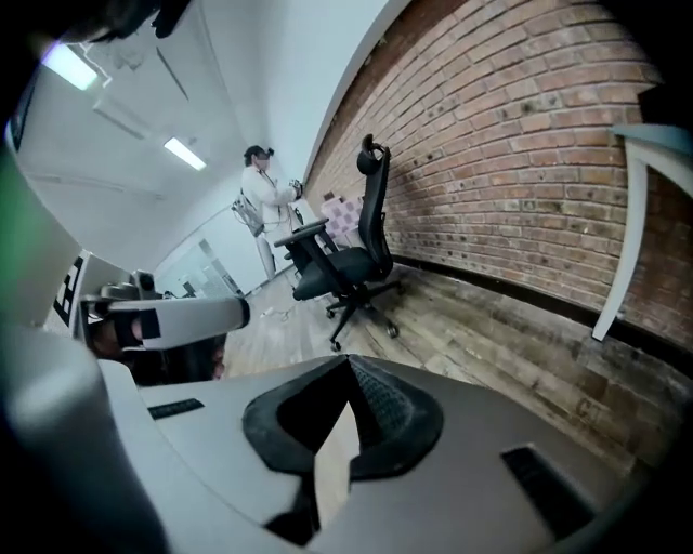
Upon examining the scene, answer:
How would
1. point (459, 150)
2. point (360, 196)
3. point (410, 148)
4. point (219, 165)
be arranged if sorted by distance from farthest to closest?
point (219, 165)
point (360, 196)
point (410, 148)
point (459, 150)

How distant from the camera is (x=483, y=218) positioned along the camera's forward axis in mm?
635

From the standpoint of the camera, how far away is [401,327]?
3.075 ft

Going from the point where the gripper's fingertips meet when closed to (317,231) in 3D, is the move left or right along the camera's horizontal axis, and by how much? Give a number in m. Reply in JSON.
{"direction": "left", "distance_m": 0.131}

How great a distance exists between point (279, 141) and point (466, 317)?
3289mm

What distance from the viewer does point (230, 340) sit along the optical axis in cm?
197.4

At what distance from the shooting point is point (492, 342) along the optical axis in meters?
0.569

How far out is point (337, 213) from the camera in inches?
54.32

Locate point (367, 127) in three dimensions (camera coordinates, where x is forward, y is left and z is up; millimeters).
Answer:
(876, -115, 991)

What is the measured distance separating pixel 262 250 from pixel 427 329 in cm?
143.8

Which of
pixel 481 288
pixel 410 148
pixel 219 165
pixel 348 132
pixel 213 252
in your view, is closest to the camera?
pixel 410 148

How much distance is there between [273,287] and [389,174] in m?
3.061

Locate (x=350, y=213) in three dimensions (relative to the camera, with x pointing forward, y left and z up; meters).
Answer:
(1.416, 0.002, 0.544)

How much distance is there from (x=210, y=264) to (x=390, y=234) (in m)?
4.462

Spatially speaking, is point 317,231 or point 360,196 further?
point 360,196

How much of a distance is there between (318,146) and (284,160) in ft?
5.418

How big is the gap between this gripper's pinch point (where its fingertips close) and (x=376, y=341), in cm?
91.8

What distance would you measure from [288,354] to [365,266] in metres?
0.953

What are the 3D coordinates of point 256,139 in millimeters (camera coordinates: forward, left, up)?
(2749, 2130, 3053)

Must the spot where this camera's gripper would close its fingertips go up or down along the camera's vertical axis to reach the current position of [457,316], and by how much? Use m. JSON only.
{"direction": "down", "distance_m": 0.180}

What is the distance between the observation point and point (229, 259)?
339.6 centimetres

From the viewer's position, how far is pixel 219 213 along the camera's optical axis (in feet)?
10.067

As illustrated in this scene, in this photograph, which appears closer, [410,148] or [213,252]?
[410,148]

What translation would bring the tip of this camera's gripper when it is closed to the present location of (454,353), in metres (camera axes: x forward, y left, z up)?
(0.531, -0.486, -0.314)

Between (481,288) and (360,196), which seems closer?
(481,288)

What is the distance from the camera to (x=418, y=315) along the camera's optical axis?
37.19 inches

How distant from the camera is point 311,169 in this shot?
2151mm
